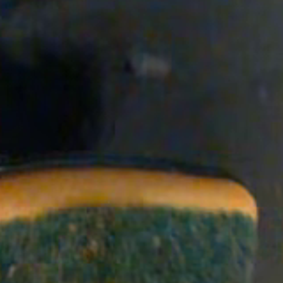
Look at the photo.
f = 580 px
[request] Say the depth of the spot at column 78, row 110. Answer in inches. Roughly is fine.
[reply] The depth is 4 inches.
[request] Say the depth of the spot at column 264, row 142. Answer in inches. Roughly is fine.
[reply] The depth is 5 inches.
[request] Say the depth of the spot at column 13, row 269. Answer in inches. Roughly is fine.
[reply] The depth is 3 inches.
[request] Say the depth of the spot at column 223, row 31. Answer in inches. Roughly is fine.
[reply] The depth is 5 inches.
[request] Say the depth of the spot at column 27, row 27. Answer in inches. Roughly is fine.
[reply] The depth is 4 inches.
